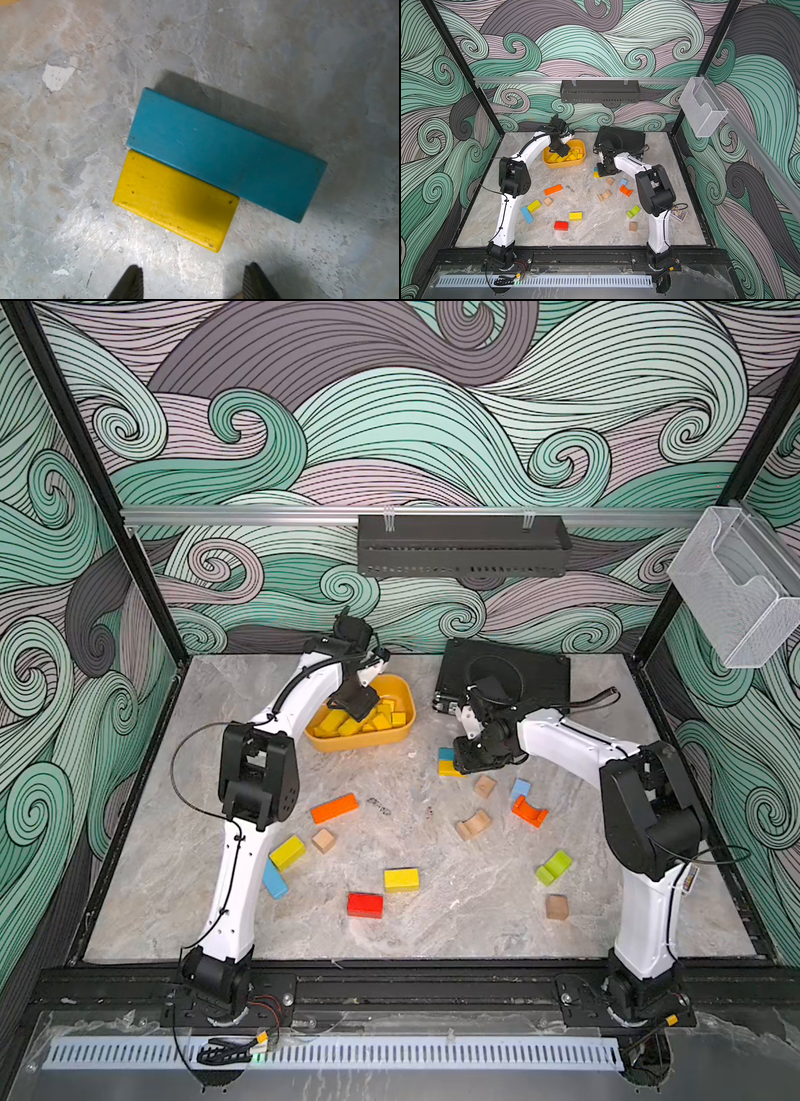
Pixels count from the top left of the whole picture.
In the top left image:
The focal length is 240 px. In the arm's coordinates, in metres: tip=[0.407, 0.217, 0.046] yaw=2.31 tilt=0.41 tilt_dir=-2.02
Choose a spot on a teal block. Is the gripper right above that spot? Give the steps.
Teal block: pixel (226, 153)
Going straight down, the gripper lands at: (195, 242)
Offset right in the picture ≈ 0.014 m
Offset up in the picture ≈ 0.042 m
Picture right, in the arm's axes = (cos(yaw), sin(yaw)) = (cos(2.31), sin(2.31)) = (-0.674, 0.739)
Picture up, in the arm's axes = (-sin(yaw), cos(yaw)) = (-0.739, -0.674)
Move = offset right · picture right + offset up · picture up = 0.014 · (-0.674, 0.739) + 0.042 · (-0.739, -0.674) = (-0.040, -0.018) m
Goal = tip + move = (0.407, 0.217) + (-0.040, -0.018) = (0.367, 0.199) m
Distance to move = √((-0.040)² + (-0.018)²) = 0.044 m
Lined up (within 0.02 m)? 0.044 ≥ 0.02, so no
